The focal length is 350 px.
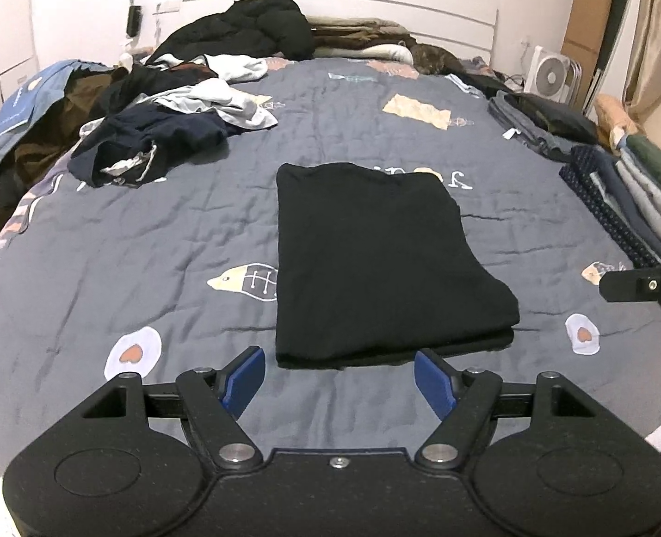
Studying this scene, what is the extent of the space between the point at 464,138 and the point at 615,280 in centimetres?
72.4

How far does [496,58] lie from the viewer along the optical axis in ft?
5.22

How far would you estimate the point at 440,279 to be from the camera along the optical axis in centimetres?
36.6

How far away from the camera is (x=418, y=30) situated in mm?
1454

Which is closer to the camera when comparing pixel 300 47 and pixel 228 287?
pixel 228 287

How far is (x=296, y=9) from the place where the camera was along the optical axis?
1219mm

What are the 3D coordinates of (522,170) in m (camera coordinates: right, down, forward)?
(0.437, -0.225, 0.680)

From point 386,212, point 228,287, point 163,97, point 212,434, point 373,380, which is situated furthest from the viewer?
point 163,97

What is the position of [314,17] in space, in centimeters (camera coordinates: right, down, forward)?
(-7.4, -106.0, 118.6)

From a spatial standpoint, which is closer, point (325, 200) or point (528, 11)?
point (325, 200)

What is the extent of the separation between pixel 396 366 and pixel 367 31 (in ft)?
4.80

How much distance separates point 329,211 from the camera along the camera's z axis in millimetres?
446

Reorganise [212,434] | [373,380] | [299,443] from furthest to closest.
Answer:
[373,380] → [299,443] → [212,434]

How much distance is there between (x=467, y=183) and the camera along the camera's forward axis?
60.4 cm

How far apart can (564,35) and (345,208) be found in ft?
7.21

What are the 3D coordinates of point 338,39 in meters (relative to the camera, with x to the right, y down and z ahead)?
(0.027, -0.970, 1.238)

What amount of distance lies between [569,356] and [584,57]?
197.8 cm

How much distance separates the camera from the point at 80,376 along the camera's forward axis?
0.897 feet

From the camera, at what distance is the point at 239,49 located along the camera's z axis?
1.13 meters

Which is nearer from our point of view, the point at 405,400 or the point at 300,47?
the point at 405,400

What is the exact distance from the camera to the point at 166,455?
56 millimetres

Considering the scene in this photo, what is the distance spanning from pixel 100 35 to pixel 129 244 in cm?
188.4

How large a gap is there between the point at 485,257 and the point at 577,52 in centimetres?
193.0
